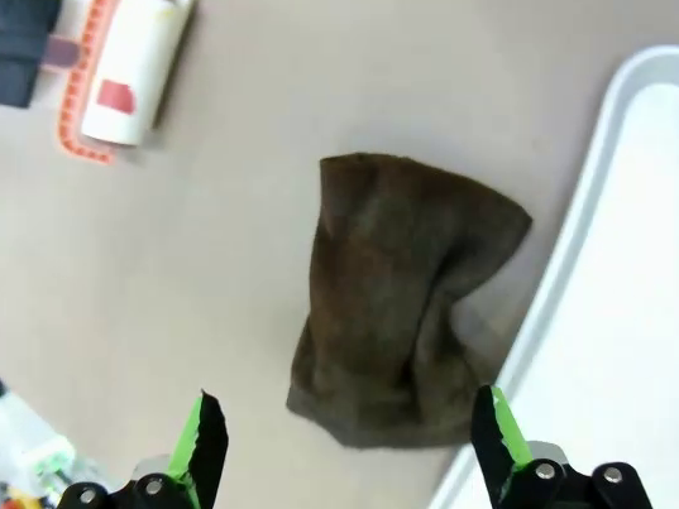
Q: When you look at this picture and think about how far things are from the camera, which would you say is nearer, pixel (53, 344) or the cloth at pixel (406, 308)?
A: the cloth at pixel (406, 308)
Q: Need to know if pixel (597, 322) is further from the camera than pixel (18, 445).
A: no
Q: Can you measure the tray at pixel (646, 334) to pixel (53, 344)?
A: about 18.8 inches
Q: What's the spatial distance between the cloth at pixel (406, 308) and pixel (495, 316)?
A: about 2.2 inches
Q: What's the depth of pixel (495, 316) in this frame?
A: about 9.8 inches
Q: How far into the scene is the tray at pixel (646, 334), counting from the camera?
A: about 8.6 inches
